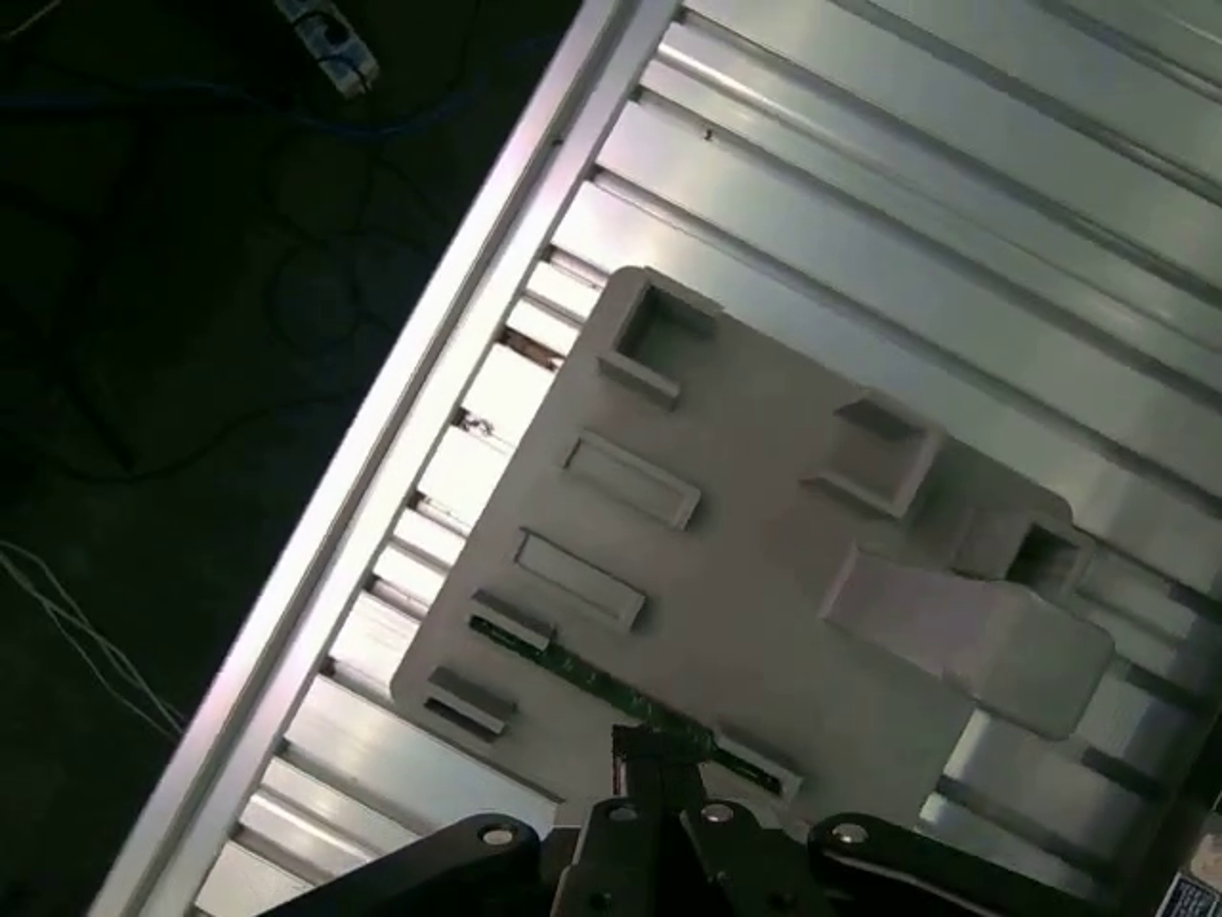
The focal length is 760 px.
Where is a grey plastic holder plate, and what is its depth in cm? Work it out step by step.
Pixel: (697, 478)
Opposite edges: (503, 480), (963, 729)
Apparent span = sqrt((963 - 503)^2 + (729 - 480)^2) = 523 px
Physical span: about 21.7 cm
Depth = focal length * physical span / apparent span = 760 * 21.7 / 523 = 31.5 cm
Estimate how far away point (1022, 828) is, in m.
0.315
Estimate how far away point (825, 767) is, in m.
0.311
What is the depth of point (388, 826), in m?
0.317
